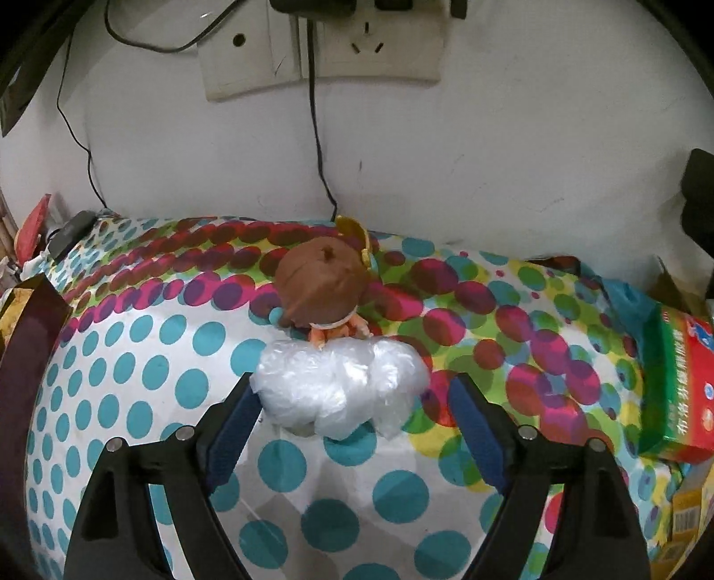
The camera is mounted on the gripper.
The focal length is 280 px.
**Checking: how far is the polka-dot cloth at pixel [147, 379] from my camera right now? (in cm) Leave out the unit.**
13.2

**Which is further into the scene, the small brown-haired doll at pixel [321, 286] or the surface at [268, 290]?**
surface at [268, 290]

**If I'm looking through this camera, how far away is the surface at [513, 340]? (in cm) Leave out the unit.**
14.1

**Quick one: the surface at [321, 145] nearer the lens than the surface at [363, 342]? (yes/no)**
no

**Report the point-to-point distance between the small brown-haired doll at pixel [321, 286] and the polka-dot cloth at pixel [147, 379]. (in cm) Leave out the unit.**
13.5

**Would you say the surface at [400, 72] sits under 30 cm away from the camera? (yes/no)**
yes

